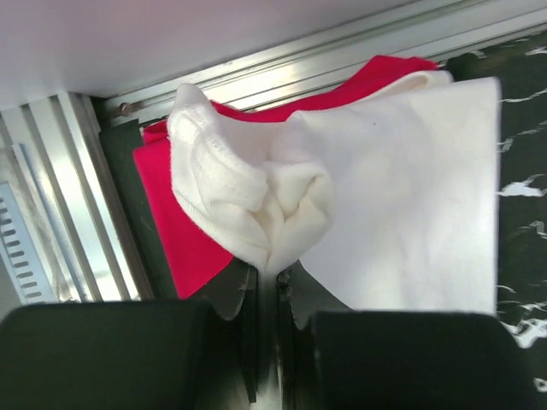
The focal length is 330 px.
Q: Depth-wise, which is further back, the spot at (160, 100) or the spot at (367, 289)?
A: the spot at (160, 100)
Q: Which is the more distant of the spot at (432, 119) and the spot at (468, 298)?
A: the spot at (468, 298)
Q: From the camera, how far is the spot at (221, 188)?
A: 0.100 m
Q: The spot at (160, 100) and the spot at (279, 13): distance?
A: 0.145 m
